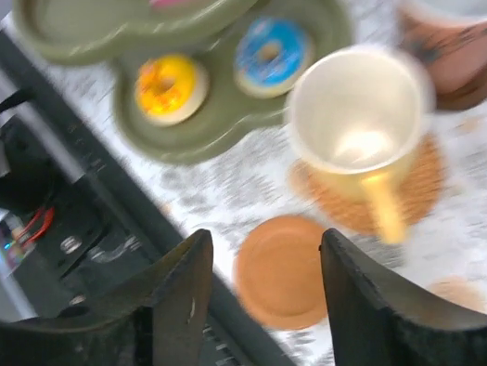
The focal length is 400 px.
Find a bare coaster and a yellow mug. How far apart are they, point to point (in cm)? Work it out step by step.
Bare coaster: at (280, 272), depth ≈ 32.4 cm
Yellow mug: at (358, 114), depth ≈ 30.9 cm
Gap in the image plane ≈ 13.8 cm
Depth gap = 32.4 − 30.9 = 1.5 cm
Straight-line distance = √(gap in the image plane² + depth gap²) = √(13.8² + 1.5²) = 13.9 cm
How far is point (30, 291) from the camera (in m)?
0.385
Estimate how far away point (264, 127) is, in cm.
36.7
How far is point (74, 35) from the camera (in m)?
0.278
